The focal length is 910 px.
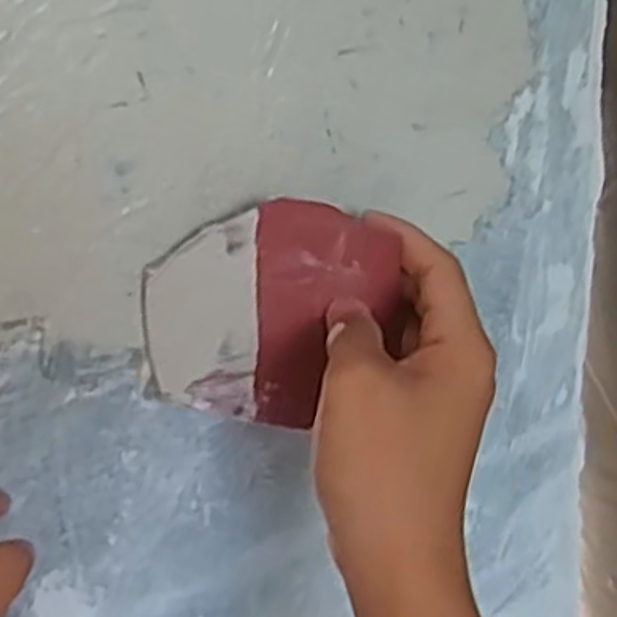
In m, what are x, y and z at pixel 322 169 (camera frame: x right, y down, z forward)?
(0.006, -0.059, 0.381)

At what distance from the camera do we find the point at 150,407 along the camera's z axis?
0.38 meters

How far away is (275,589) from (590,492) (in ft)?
1.00

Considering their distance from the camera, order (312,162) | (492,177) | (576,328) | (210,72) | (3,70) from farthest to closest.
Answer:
(576,328), (492,177), (312,162), (210,72), (3,70)

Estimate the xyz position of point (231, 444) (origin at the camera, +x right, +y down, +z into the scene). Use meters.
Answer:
(-0.033, 0.058, 0.408)

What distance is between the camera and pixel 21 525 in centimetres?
36.8

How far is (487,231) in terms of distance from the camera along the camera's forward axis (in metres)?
0.44

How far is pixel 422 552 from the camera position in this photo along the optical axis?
31.1cm

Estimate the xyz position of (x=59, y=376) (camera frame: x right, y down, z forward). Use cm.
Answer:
(-9.2, 2.4, 35.6)

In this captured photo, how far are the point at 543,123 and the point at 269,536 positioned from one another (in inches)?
9.28

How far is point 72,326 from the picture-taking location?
1.153 feet

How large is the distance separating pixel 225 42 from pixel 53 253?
0.329ft

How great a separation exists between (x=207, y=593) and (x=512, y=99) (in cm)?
26.5

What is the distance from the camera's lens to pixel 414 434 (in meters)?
0.31

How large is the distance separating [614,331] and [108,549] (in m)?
0.35

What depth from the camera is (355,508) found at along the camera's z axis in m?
0.31

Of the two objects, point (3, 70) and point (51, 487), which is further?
point (51, 487)

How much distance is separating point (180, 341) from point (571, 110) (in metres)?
0.23

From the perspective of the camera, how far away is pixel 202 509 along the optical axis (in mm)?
411

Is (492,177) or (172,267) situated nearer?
(172,267)

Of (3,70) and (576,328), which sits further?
(576,328)

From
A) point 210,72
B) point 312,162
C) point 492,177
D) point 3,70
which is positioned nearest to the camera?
point 3,70

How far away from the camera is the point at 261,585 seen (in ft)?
1.46
